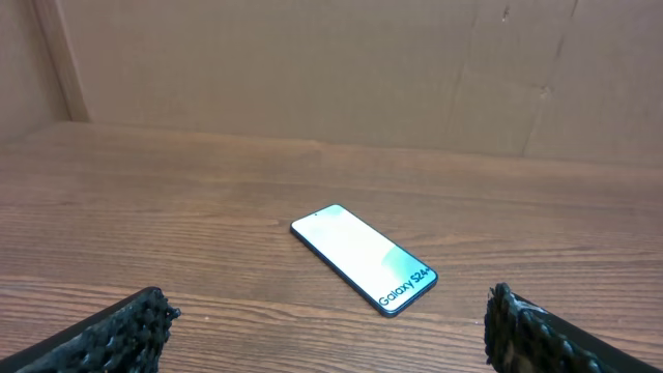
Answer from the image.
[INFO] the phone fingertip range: 247 mm
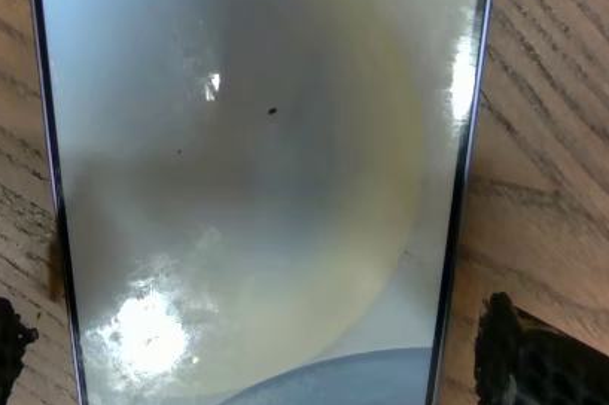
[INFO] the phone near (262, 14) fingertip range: 59 mm
